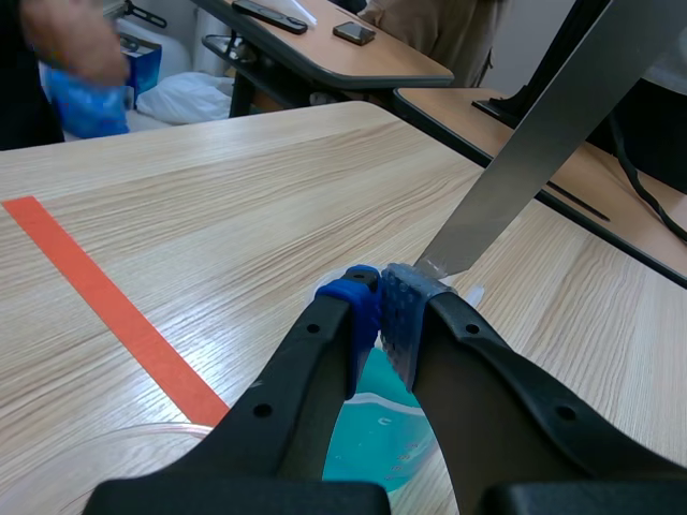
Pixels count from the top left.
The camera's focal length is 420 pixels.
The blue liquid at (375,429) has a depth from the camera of 17 centimetres.
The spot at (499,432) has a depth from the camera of 7 centimetres.
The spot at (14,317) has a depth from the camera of 24 centimetres.
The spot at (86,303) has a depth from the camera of 26 centimetres.
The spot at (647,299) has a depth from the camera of 48 centimetres.
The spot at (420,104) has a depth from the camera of 76 centimetres.
